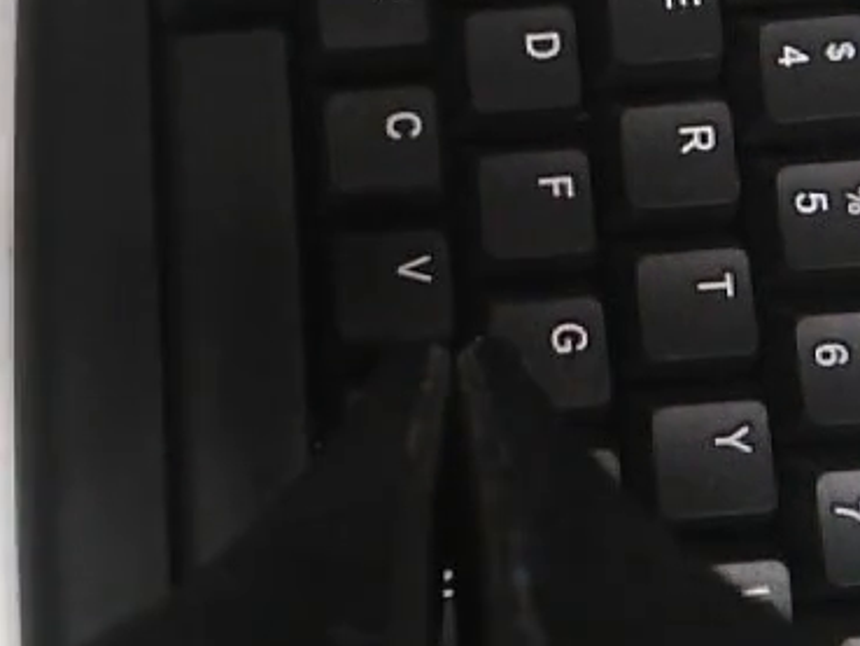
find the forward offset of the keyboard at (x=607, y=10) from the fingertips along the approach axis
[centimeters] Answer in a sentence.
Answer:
The forward offset of the keyboard at (x=607, y=10) from the gripper's fingertips along the approach axis is 4.8 centimeters.
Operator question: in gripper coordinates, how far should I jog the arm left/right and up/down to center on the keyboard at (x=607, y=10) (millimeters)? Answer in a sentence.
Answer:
To line the gripper up with the keyboard at (x=607, y=10) in its own frame, it should move 21 millimeters right and 40 millimeters up.
